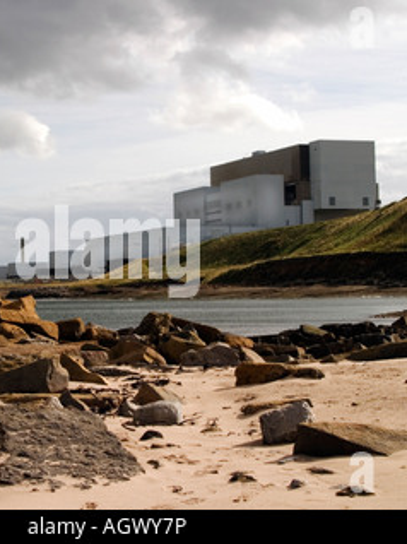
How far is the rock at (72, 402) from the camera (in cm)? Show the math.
Edges: (63, 391), (88, 411)
Real size ~ 38.8 cm
Size in pixels = sqrt((88 - 63)**2 + (411 - 391)**2) = 32 px
Focal length ~ 860 px
Depth = focal length * real size / size in pixels = 860 * 38.8 / 32 = 1042.8 cm
